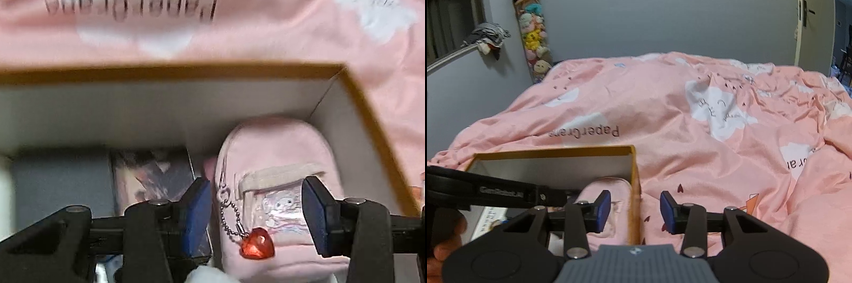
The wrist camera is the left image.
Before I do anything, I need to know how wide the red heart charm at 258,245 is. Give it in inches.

0.8 inches

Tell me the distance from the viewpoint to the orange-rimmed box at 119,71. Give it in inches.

8.1 inches

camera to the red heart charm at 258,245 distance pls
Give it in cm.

21.7 centimetres

